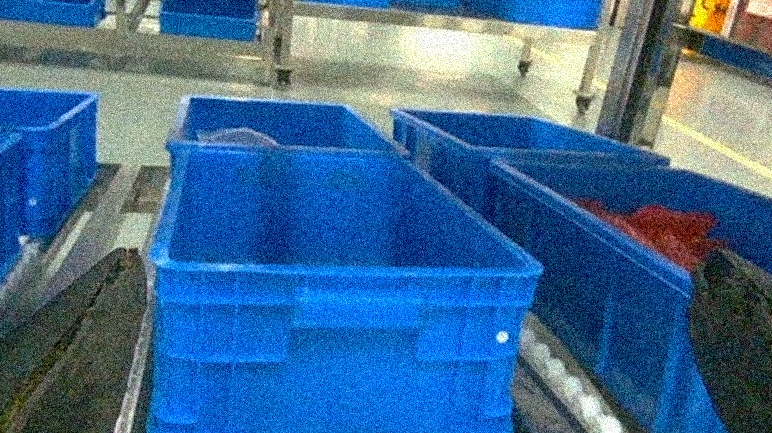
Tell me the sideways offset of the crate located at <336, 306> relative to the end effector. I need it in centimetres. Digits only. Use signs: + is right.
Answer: -1.1
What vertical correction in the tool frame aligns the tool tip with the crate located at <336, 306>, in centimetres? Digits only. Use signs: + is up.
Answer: -28.7
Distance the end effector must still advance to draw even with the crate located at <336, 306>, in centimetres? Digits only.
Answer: 30.3
